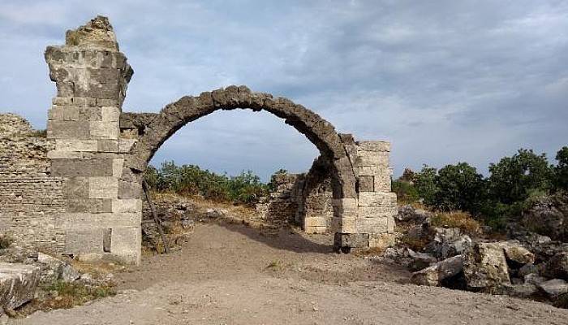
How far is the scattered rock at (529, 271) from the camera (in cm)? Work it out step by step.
Edge pixels: (517, 273), (538, 267)
Actual span ≈ 33.8 cm
Span in pixels = √((538 - 517)² + (273 - 267)²) = 22 px
Focal length ≈ 470 px
Distance = focal length × actual span / span in pixels = 470 × 33.8 / 22 = 722.1 cm
